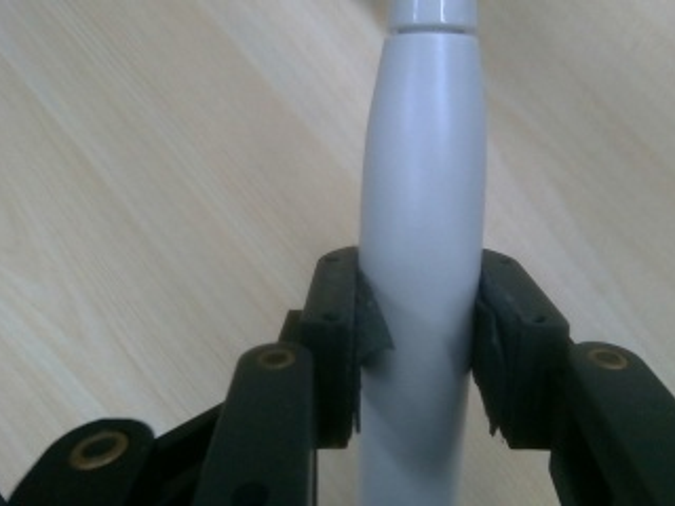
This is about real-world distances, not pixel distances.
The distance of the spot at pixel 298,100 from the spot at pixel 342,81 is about 22 millimeters.
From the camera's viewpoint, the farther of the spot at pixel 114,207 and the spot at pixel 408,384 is the spot at pixel 114,207.
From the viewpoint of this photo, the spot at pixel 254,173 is 207 millimeters away.
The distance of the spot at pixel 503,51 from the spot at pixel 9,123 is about 228 millimeters.
